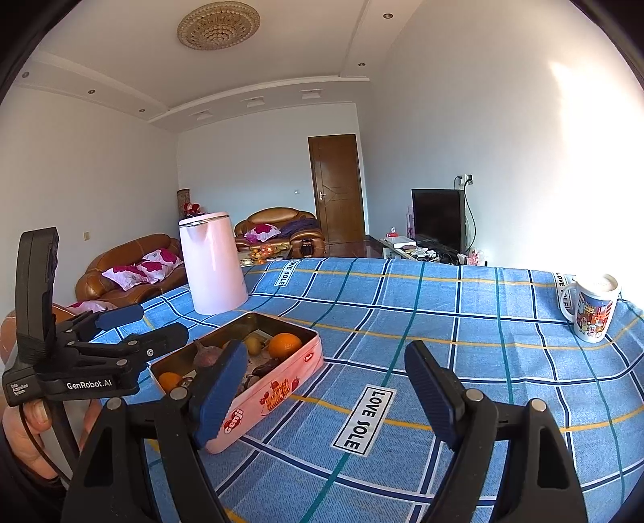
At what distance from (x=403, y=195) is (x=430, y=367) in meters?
2.96

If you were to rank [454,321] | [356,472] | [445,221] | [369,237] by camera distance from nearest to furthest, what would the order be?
[356,472] → [454,321] → [445,221] → [369,237]

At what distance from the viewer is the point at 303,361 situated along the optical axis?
28.7 centimetres

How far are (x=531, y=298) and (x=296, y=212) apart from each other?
153.44 inches

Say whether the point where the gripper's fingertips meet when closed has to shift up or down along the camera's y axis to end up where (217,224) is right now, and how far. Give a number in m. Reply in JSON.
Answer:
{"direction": "up", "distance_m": 0.148}

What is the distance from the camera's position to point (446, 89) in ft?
4.35

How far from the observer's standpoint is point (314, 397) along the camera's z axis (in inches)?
10.24

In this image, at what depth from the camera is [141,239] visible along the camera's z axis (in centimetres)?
259.6

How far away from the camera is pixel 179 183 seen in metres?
3.88

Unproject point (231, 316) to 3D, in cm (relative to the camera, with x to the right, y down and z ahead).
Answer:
(-19.6, 8.3, 49.0)

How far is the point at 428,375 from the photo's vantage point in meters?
0.09

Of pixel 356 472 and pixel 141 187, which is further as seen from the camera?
pixel 141 187

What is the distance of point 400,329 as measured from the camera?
0.38 metres

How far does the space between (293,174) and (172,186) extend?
7.492 ft

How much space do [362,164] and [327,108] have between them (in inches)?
50.84

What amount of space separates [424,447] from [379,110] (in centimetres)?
367.9

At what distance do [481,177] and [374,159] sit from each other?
2510 mm

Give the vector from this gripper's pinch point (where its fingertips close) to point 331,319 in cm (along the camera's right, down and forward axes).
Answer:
(1.1, 3.9, 30.8)

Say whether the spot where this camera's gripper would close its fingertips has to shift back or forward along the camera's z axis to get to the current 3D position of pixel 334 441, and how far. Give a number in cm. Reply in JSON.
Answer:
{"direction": "forward", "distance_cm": 7.3}

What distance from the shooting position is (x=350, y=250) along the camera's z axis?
4.17 metres

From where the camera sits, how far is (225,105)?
3.14 m

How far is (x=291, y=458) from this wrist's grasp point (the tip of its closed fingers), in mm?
145

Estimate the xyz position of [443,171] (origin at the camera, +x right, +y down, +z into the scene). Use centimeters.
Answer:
(99.2, -88.3, 177.2)

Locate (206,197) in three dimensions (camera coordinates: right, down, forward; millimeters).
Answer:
(-2188, -1470, 4040)

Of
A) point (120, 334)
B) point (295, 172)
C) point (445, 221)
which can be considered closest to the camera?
point (120, 334)

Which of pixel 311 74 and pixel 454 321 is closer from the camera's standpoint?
pixel 454 321

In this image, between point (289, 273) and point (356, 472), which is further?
point (289, 273)
